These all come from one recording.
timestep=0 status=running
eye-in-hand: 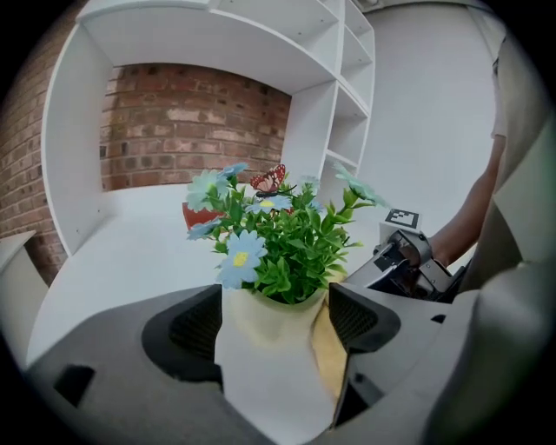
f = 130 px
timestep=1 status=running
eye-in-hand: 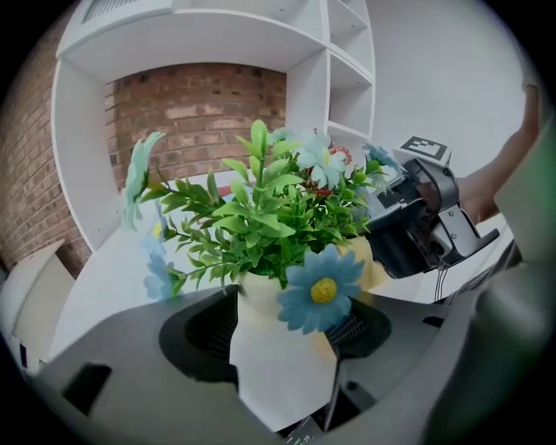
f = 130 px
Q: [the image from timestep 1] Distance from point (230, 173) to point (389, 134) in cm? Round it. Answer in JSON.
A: {"value_cm": 80}
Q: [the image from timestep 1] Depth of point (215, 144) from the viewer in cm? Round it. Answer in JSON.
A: {"value_cm": 47}
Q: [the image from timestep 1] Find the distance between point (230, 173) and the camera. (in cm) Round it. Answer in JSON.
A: {"value_cm": 48}
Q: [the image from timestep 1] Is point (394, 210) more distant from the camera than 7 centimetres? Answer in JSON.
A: {"value": true}
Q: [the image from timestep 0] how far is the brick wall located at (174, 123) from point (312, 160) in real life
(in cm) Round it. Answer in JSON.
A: {"value_cm": 52}
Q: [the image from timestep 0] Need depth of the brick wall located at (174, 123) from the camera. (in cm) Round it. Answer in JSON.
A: {"value_cm": 33}
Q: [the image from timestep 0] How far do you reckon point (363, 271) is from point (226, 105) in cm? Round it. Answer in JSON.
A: {"value_cm": 67}
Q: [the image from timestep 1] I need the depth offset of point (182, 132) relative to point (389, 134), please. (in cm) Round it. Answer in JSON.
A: {"value_cm": -9}
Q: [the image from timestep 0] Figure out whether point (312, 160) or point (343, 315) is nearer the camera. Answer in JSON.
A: {"value": "point (343, 315)"}
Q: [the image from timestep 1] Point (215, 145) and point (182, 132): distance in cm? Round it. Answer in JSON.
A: {"value_cm": 14}
